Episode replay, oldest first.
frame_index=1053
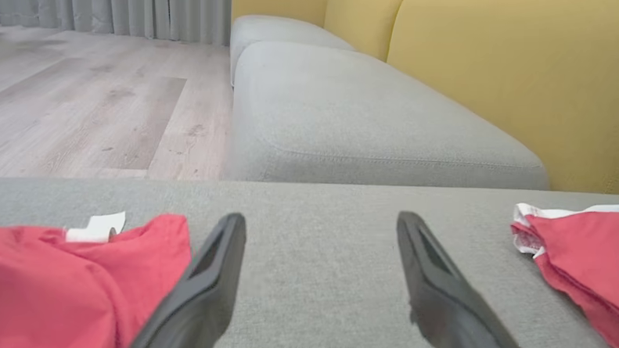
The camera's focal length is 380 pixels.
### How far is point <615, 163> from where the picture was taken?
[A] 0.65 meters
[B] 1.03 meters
[A]

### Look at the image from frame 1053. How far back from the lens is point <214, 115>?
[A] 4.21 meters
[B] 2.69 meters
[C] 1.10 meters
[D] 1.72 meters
[D]

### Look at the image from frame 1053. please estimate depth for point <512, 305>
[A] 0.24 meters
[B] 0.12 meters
[A]

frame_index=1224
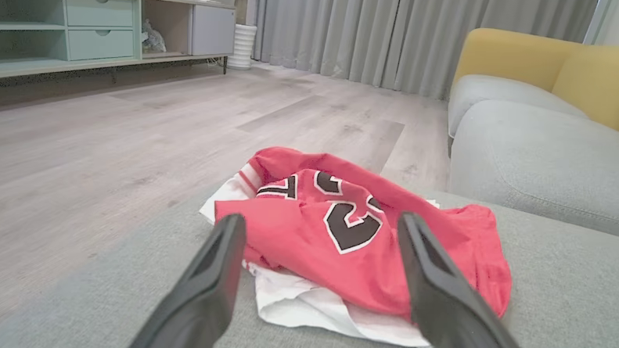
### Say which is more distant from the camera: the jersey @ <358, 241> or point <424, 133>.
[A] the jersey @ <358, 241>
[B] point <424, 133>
[B]

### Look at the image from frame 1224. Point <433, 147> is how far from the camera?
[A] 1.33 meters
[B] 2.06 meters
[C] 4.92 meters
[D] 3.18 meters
[B]

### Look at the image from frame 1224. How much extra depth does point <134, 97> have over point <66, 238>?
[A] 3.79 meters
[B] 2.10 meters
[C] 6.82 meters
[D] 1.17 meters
[D]

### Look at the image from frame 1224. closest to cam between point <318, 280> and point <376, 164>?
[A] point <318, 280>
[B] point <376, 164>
[A]

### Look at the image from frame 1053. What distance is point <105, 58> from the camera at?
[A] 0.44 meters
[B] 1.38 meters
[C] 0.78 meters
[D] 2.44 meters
[D]

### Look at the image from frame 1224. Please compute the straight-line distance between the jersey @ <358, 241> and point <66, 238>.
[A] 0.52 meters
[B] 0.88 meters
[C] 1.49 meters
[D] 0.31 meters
[B]

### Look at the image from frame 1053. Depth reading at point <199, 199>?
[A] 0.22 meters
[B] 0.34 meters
[B]

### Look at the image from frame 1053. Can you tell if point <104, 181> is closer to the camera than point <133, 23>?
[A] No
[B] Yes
[B]

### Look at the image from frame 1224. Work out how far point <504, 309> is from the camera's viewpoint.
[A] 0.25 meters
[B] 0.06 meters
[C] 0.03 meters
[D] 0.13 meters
[A]

